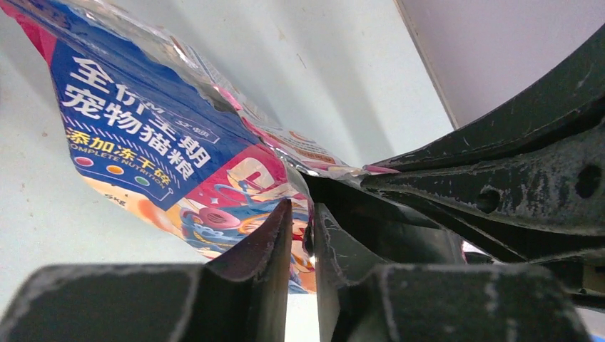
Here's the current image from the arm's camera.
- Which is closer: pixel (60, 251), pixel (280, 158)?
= pixel (280, 158)
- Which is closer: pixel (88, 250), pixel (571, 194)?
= pixel (571, 194)
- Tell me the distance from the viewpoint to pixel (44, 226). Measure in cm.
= 32.3
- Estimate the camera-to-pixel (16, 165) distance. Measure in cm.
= 31.5
